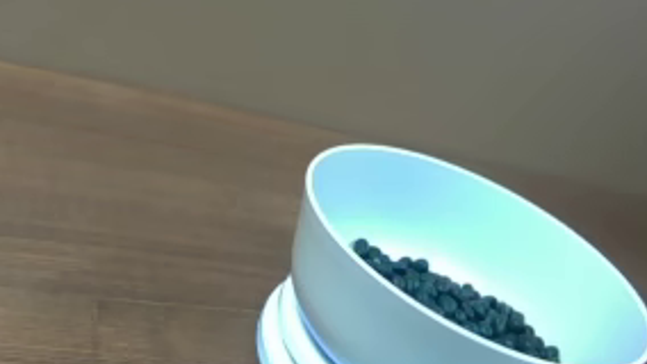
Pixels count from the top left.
Of the two, the spot at pixel (169, 226) and the spot at pixel (317, 178), which one is farther back? -> It's the spot at pixel (169, 226).
What depth does the camera see the spot at pixel (422, 178) at? -> Its depth is about 0.424 m.
What's the depth to the spot at pixel (105, 317)? -> Roughly 0.362 m from the viewpoint.
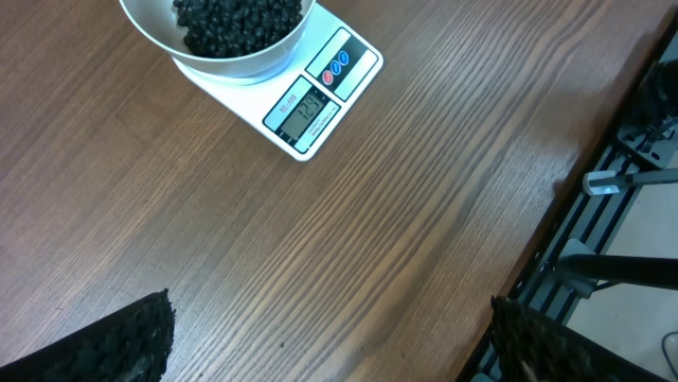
What depth does the camera see the spot at pixel (439, 109) at? -> Its depth is about 0.395 m.
What's the depth to the spot at pixel (393, 341)? -> Roughly 0.354 m from the viewpoint.
